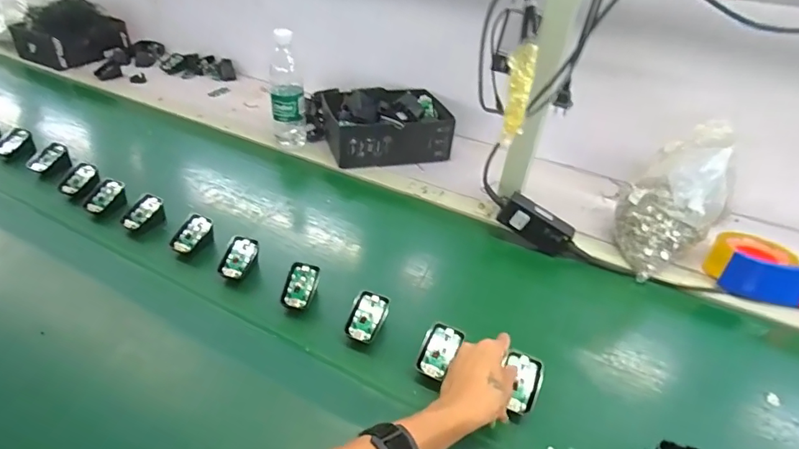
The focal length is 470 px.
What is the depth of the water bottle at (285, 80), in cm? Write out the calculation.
Opposite edges: (282, 28), (290, 147)
True size ≈ 23.6 cm
Size in pixels = sqrt((290 - 282)^2 + (147 - 28)^2) = 119 px
Distance from the camera = focal length * true size / size in pixels = 470 * 23.6 / 119 = 93.2 cm
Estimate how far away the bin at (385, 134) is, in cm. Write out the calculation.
Opposite edges: (324, 129), (455, 124)
True size ≈ 27.6 cm
Size in pixels = sqrt((455 - 324)^2 + (129 - 124)^2) = 131 px
Distance from the camera = focal length * true size / size in pixels = 470 * 27.6 / 131 = 99.0 cm
